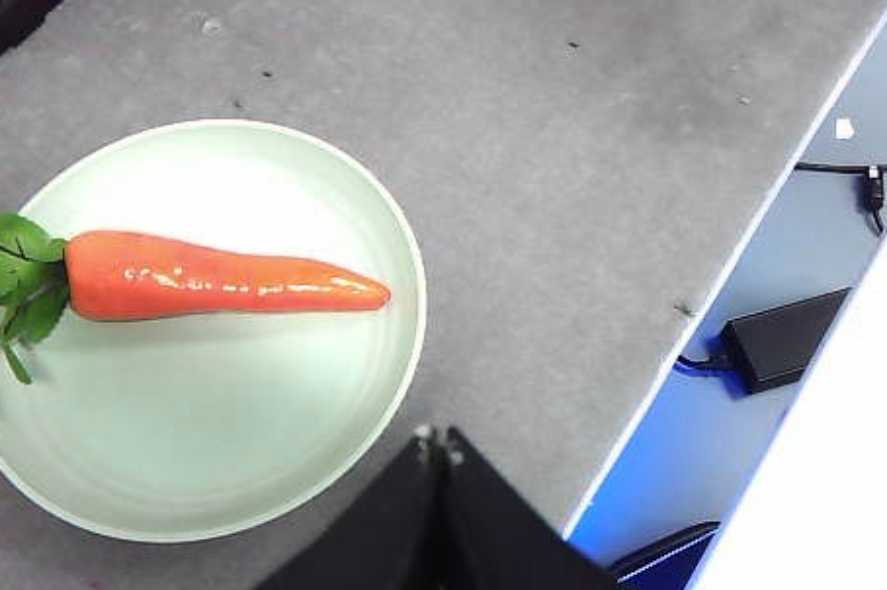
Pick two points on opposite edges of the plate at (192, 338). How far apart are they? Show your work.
Physical span ≈ 19.7 cm
Edge pixels: (86, 528), (306, 136)
Span in pixels = sqrt((306 - 86)^2 + (528 - 136)^2) = 450 px
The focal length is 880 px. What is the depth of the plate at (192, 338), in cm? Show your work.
Distance from the camera = focal length * physical span / span in pixels = 880 * 19.7 / 450 = 38.5 cm
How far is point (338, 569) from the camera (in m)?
0.089
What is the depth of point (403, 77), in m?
0.468
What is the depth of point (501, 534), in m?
0.096
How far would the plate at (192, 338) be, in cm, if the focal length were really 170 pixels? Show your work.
Distance from the camera = focal length * physical span / span in pixels = 170 * 19.7 / 450 = 7.4 cm
